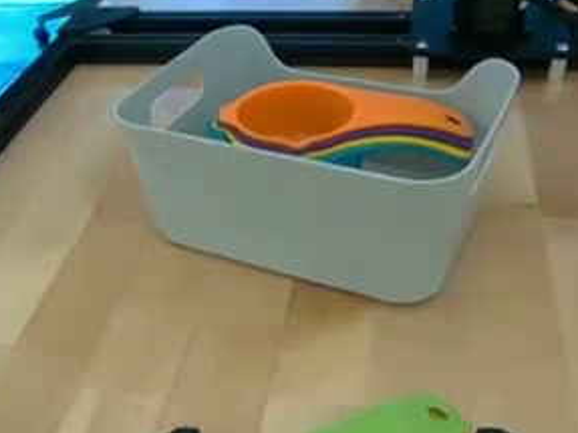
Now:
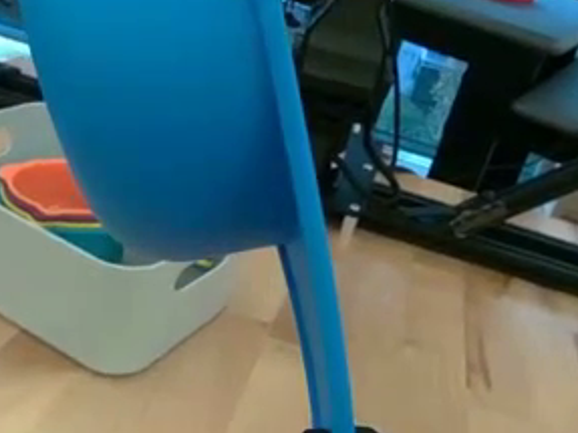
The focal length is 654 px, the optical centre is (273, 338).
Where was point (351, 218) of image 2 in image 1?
[559, 61]
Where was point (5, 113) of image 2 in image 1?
[198, 48]
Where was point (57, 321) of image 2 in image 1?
[346, 260]
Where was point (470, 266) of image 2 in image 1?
out of view
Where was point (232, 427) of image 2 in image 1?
[563, 326]
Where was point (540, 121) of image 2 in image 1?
out of view
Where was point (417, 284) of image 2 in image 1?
out of view
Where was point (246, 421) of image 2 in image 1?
[574, 316]
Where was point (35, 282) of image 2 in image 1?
[316, 225]
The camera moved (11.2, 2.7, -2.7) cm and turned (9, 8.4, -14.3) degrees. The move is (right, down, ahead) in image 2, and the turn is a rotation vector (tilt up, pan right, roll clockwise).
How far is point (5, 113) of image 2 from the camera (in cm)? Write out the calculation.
Same point in image 1: (198, 48)
Lens distortion: small
With the camera's turn undone = (198, 48) rotated by (-9, -8.4, 14.3) degrees = (166, 138)
Disparity in x = 166 - 5 = 161 px
Pixels from centre = 166 - 273 = -107 px
Depth = (focal length * move right - pixels from centre * move ahead) / disparity = (654 * 11.2 - (-107) * (-2.7)) / 161 = (7324.8 - 288.9) / 161 = 7035.9 / 161 = 43.7 cm
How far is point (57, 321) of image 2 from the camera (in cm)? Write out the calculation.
Same point in image 1: (346, 260)
Lens distortion: small
With the camera's turn undone = (346, 260) rotated by (-9, -8.4, 14.3) degrees = (255, 371)
Disparity in x = 255 - 57 = 198 px
Pixels from centre = 255 - 273 = -18 px
Depth = (focal length * move right - pixels from centre * move ahead) / disparity = (654 * 11.2 - (-18) * (-2.7)) / 198 = (7324.8 - 48.6) / 198 = 7276.2 / 198 = 36.7 cm
